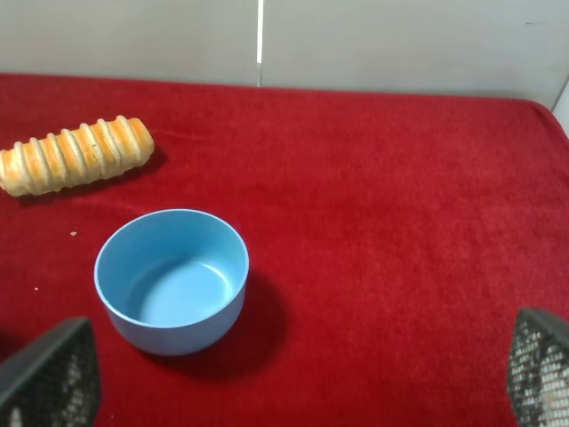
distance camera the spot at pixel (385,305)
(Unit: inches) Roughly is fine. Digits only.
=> 18
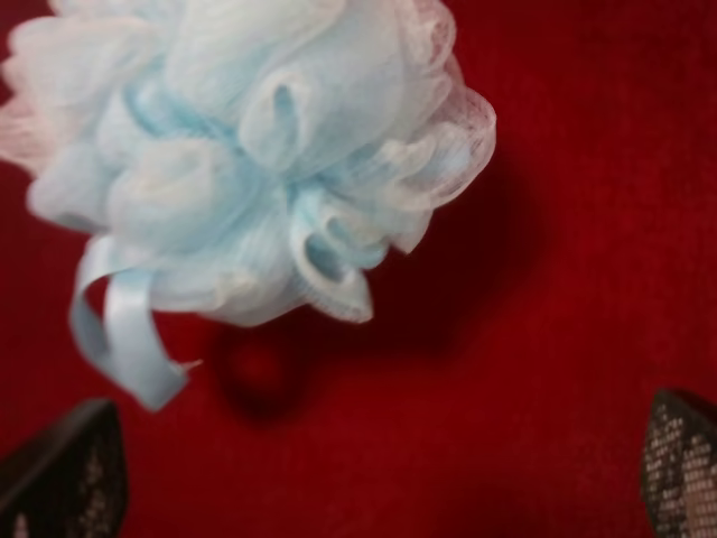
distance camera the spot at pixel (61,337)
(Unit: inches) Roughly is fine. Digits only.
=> 12
